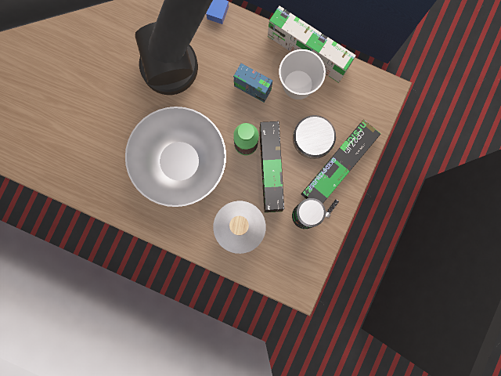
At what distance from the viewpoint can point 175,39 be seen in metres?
1.126

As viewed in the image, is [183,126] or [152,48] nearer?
[152,48]

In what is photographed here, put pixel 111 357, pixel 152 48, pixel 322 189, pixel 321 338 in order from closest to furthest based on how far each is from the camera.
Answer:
pixel 111 357 → pixel 152 48 → pixel 322 189 → pixel 321 338

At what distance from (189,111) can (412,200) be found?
1.162 metres

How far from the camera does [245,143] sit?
1250 mm

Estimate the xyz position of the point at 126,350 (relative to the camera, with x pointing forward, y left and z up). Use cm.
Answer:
(117.3, 21.7, -28.5)

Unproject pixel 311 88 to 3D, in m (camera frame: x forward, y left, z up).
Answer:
(1.374, -0.124, 0.205)

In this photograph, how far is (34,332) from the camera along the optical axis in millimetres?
1016

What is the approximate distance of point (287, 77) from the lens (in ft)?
4.512

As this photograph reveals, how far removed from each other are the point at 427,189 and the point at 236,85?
3.318 ft

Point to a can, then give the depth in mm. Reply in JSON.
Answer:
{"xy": [314, 137], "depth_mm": 1333}

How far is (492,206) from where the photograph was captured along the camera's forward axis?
1.460 meters

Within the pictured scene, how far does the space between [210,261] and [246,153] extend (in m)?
0.228

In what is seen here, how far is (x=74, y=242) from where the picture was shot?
221.7 centimetres

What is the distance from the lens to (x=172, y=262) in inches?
87.16

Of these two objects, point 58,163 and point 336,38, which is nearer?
point 58,163

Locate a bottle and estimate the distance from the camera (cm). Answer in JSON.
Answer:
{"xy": [246, 139], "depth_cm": 122.2}

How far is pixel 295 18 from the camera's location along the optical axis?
50.80 inches

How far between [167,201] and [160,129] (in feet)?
0.493
